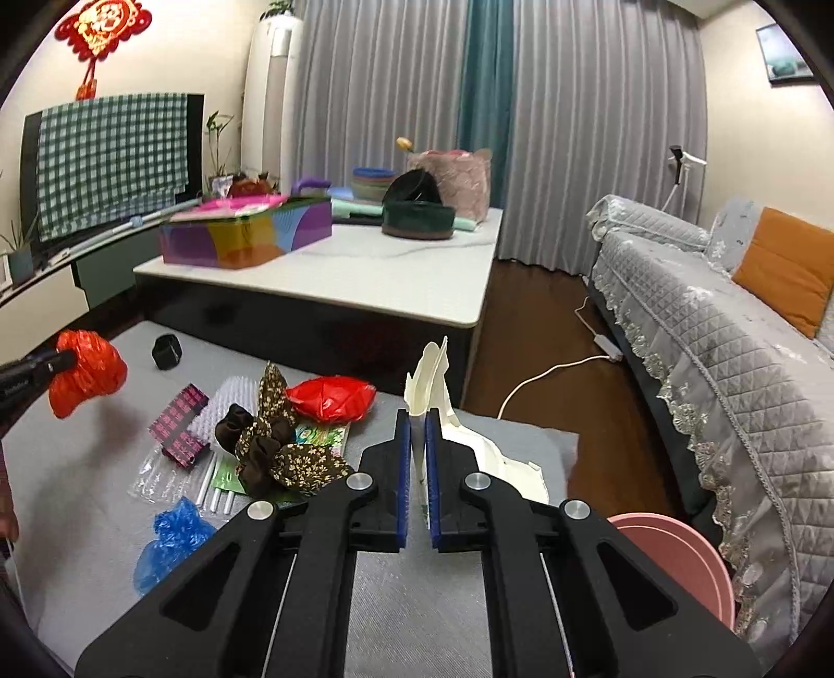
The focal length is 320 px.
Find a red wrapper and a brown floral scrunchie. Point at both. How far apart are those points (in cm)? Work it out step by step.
Red wrapper: at (331, 399), depth ≈ 27.8 cm
Brown floral scrunchie: at (271, 444), depth ≈ 21.7 cm
Difference across the image ≈ 4.2 cm
Depth difference = 27.8 − 21.7 = 6.1 cm
Total distance = √(difference across the image² + depth difference²) = √(4.2² + 6.1²) = 7.4 cm
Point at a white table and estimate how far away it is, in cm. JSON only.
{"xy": [365, 271], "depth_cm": 38.9}
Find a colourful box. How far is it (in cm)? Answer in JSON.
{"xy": [245, 235], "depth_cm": 36.2}
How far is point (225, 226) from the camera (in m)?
0.35
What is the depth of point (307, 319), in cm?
32.9
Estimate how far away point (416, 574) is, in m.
0.18
